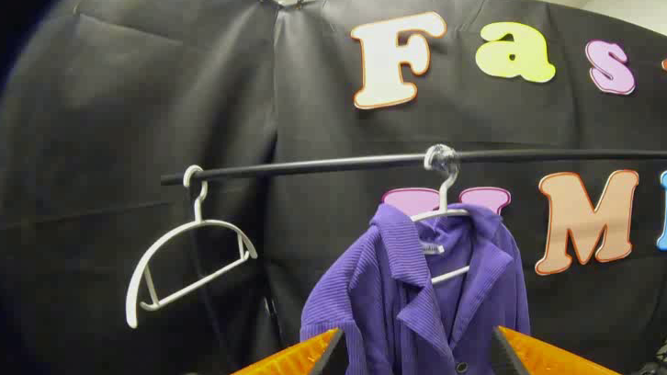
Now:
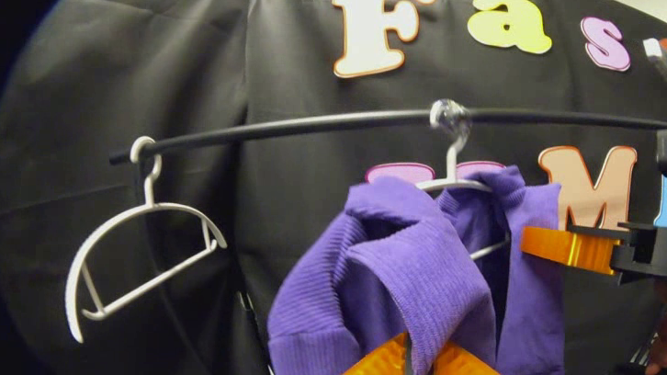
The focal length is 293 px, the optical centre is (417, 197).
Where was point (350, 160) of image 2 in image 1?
[369, 185]
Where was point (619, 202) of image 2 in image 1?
[621, 223]
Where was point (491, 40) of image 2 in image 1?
[497, 71]
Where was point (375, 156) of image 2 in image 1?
[393, 180]
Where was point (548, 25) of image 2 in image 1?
[553, 52]
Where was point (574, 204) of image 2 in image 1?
[574, 226]
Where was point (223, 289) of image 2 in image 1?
[251, 291]
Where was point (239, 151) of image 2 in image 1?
[269, 176]
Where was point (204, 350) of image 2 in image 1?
[229, 346]
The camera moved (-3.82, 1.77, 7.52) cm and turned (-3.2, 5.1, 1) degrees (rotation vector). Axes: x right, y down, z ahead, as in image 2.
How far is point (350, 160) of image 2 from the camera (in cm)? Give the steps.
Same point in image 1: (369, 185)
Lens distortion: small
With the camera's turn undone = (369, 185) rotated by (3.2, -5.1, -1) degrees = (341, 169)
Parallax in x = 341 - 350 = -9 px, too small to triangulate
Depth by eye ~ 61.8 cm
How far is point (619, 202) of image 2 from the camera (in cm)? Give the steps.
Same point in image 1: (621, 223)
Lens distortion: too large to triangulate
Depth by eye ~ 64.0 cm
